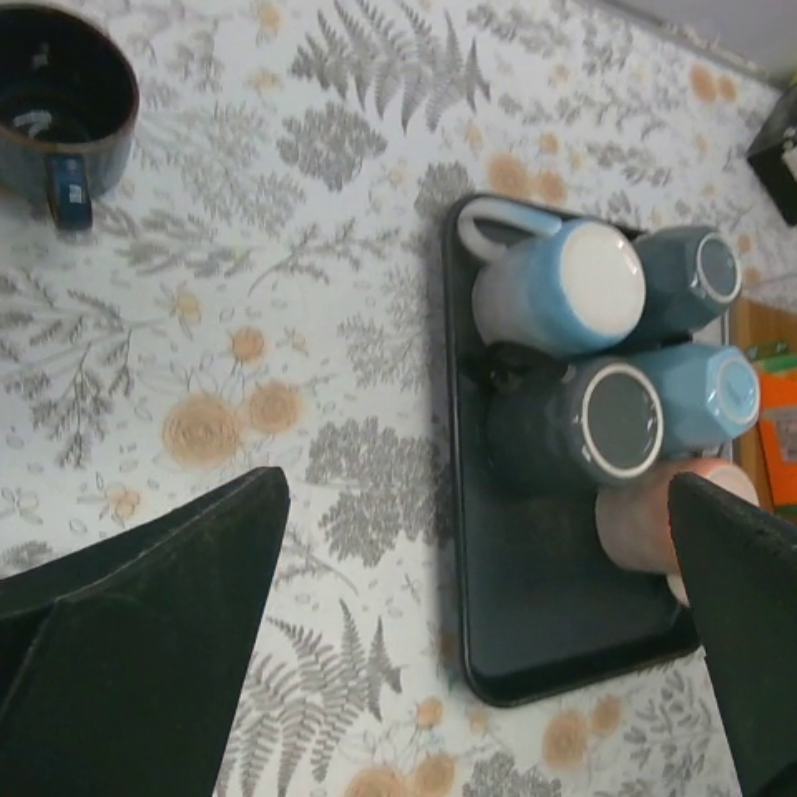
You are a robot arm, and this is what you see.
Query: Please report the left/right offset of the tray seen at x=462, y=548 from the gripper. Measure in cm.
Result: left by 1
Query: distance from fingertips to the dark navy mug? Measure in cm. Digits only.
Result: 31
Query: What distance along the pointing axis separates the jaws from the tray? Measure in cm. Digits only.
Result: 11
